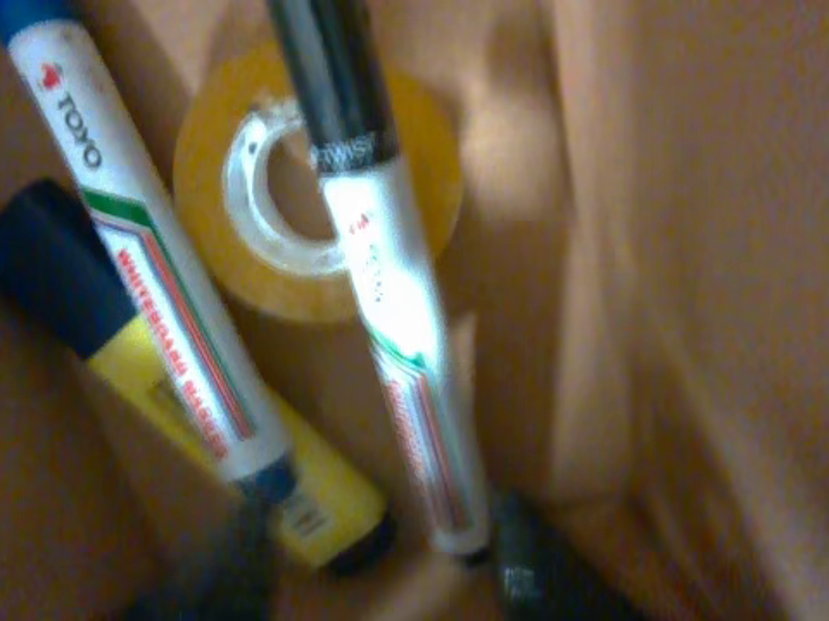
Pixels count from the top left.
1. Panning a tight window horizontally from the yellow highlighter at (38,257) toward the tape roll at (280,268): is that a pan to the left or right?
right
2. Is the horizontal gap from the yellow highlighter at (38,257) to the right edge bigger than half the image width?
yes
